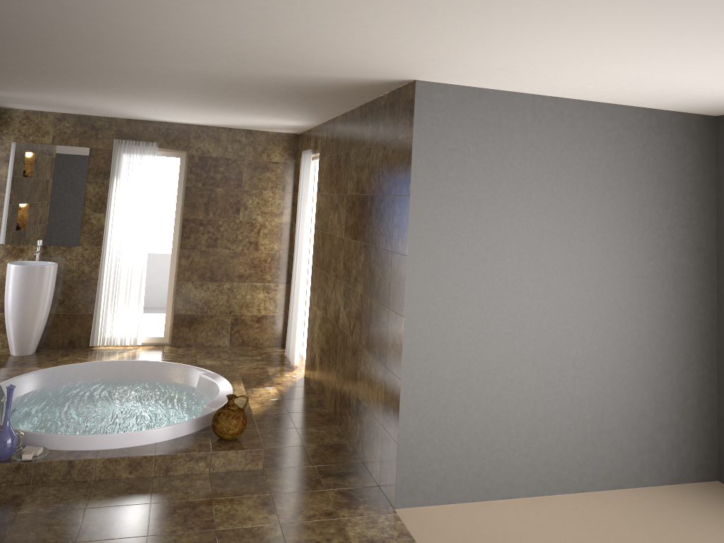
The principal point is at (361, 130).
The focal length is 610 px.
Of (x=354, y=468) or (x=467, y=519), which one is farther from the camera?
(x=354, y=468)

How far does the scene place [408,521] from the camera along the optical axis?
337cm

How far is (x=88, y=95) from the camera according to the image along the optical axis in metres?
5.30

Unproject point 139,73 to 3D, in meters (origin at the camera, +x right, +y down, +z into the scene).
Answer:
(-1.49, -0.39, 4.11)

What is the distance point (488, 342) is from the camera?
3.75m

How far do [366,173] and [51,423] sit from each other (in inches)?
110

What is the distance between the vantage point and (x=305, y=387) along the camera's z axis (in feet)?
18.5

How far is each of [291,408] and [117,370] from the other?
5.24 feet

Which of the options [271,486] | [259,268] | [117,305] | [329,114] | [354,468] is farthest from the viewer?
[259,268]

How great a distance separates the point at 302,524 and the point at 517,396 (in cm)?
145

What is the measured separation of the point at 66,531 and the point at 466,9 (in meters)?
3.20

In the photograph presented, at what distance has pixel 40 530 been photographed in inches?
121

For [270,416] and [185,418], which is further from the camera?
[270,416]

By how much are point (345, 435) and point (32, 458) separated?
2065 mm

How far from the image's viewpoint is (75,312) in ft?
21.5

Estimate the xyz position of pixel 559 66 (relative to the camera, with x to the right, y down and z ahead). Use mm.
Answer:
(1036, -340, 3204)

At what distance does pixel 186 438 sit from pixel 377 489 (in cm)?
129

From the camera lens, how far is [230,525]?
10.5 ft

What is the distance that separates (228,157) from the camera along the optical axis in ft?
23.5

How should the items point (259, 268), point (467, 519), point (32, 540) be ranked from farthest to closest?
point (259, 268) → point (467, 519) → point (32, 540)

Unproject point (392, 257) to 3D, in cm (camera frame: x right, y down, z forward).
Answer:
(19, 81, 390)

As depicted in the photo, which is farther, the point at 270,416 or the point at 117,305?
the point at 117,305

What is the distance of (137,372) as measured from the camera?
17.6 feet
